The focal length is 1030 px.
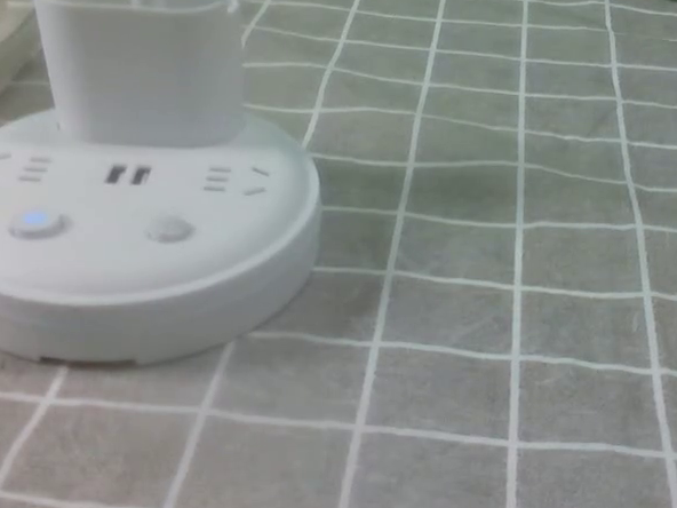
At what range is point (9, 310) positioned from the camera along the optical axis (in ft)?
1.155

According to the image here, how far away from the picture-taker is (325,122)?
494 millimetres

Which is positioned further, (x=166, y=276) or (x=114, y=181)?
(x=114, y=181)

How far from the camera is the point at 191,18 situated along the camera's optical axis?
1.242ft

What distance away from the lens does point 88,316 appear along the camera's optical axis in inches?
13.65

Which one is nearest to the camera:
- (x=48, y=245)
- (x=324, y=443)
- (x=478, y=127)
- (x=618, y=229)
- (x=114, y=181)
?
(x=324, y=443)

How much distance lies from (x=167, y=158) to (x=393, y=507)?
164 millimetres

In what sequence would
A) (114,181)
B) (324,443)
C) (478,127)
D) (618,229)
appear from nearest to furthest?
(324,443) < (114,181) < (618,229) < (478,127)

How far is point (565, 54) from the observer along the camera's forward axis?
564 mm

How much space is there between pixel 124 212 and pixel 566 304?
16.4 cm

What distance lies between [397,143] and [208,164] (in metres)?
0.110

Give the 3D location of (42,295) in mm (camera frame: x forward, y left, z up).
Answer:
(346, 92, -13)

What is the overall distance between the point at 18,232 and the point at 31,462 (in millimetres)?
79

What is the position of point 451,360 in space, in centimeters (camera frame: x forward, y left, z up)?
(36.3, -3.9, -3.8)

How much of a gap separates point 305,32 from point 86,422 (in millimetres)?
299

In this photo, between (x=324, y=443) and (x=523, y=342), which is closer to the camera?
(x=324, y=443)

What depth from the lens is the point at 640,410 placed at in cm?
34.4

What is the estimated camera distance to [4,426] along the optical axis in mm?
339

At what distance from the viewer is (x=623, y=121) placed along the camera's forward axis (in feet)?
1.650

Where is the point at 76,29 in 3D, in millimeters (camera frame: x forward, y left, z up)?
(384, 92, 80)

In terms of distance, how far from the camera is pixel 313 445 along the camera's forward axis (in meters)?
0.332

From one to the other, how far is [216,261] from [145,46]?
0.283 ft

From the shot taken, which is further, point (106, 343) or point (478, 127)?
point (478, 127)
